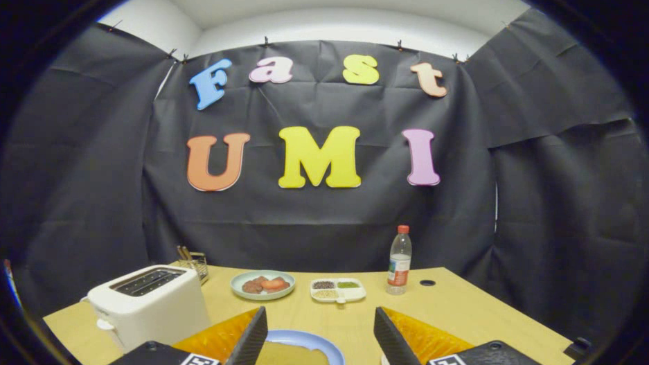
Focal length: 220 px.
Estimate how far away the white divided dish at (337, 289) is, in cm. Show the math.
Real size ~ 16.8 cm
Opposite edges: (309, 290), (365, 290)
Size in the image = 365 - 309 = 56 px
Distance from the camera = focal length * real size / size in the image = 220 * 16.8 / 56 = 66.0 cm
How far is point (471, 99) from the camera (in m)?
0.869
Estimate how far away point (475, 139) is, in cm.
88.3
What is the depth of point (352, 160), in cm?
96.2
